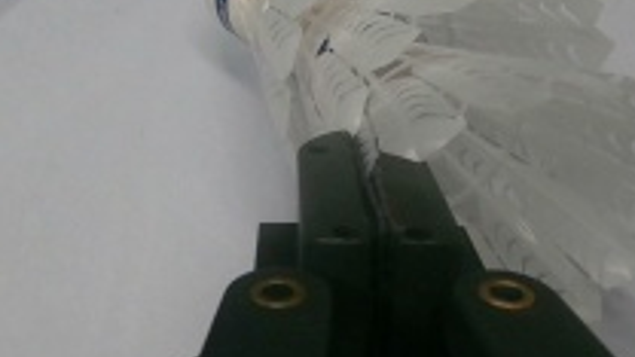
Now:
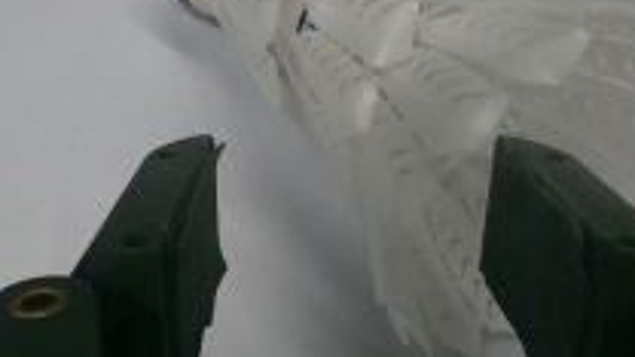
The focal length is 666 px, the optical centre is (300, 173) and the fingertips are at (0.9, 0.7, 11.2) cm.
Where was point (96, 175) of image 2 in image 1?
[156, 179]
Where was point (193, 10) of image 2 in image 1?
[236, 35]
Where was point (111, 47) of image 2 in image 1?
[168, 62]
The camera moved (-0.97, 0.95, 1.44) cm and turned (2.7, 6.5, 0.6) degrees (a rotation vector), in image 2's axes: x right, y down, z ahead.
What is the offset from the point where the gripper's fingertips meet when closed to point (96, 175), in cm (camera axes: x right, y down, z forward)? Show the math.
In image 1: (156, 179)
Lens distortion: small
Without the rotation = (156, 179) rotated by (-2.7, -6.5, -0.6) degrees = (74, 213)
Shift in y = 213 - 175 = 38 px
Pixels from centre = 213 - 173 = 40 px
Depth = (focal length × move down - pixels from centre × move ahead) / shift = (666 × 0.95 - 40 × 1.44) / 38 = (632.7 - 57.6) / 38 = 575.1 / 38 = 15.1 cm
Right of the camera = (x - centre x) × depth / focal length = (96 - 300) × 15.1 / 666 = -4.6 cm
Down from the camera = (y - centre y) × depth / focal length = (175 - 173) × 15.1 / 666 = 0.0 cm
From the fingertips = (right, down, depth) - fingertips = (-4.6, 0.0, 15.1) - (0.9, 0.7, 11.2) = (-5.5, -0.7, 3.9) cm
Between the fingers? no
